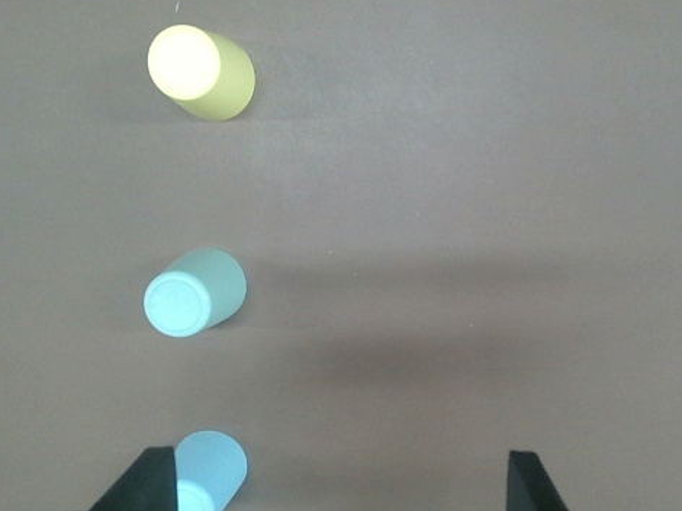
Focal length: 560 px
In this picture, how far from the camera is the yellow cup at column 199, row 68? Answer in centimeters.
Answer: 43 cm
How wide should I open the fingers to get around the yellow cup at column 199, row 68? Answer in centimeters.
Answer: 6 cm
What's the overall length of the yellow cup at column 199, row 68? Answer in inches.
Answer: 4 in
